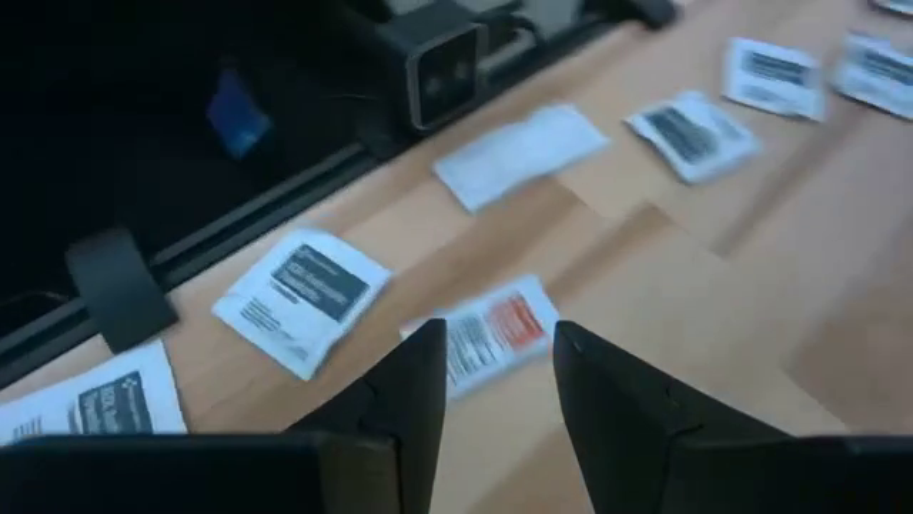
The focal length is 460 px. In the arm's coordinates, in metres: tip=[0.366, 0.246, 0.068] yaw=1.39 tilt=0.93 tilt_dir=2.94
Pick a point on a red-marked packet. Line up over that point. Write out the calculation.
Red-marked packet: at (491, 336)
Spot straight below the gripper: (481, 414)
Offset right in the image ≈ 0.004 m
Offset up in the image ≈ 0.031 m
Image right, in the arm's axes = (cos(yaw), sin(yaw)) = (cos(1.39), sin(1.39)) = (0.180, 0.984)
Image up, in the arm's axes = (-sin(yaw), cos(yaw)) = (-0.984, 0.180)
Move = offset right * image right + offset up * image up = 0.004 * (0.180, 0.984) + 0.031 * (-0.984, 0.180) = (-0.030, 0.010) m
Target = tip + move = (0.366, 0.246) + (-0.030, 0.010) = (0.336, 0.256) m
Distance to move = sqrt((-0.030)^2 + 0.010^2) = 0.032 m
Lined up before the move (within 0.02 m)? 0.032 >= 0.02, so no
